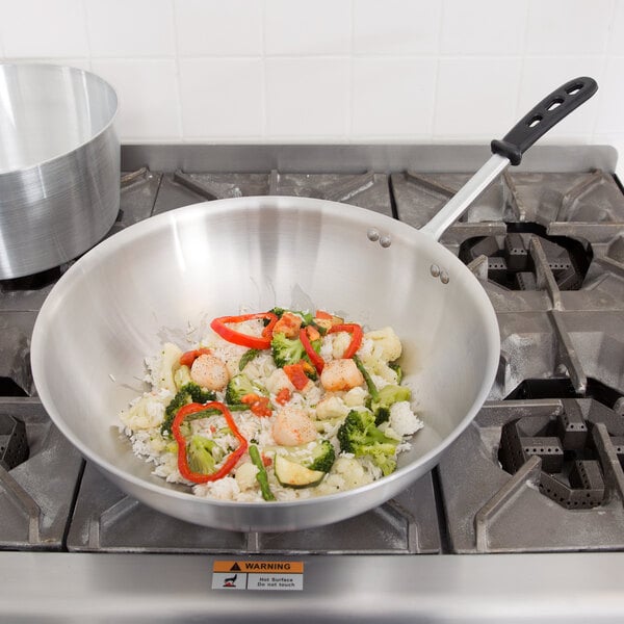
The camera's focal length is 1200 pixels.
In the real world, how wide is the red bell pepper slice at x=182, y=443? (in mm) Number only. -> 57
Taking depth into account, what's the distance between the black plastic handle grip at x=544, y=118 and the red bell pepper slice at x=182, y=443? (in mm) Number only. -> 423
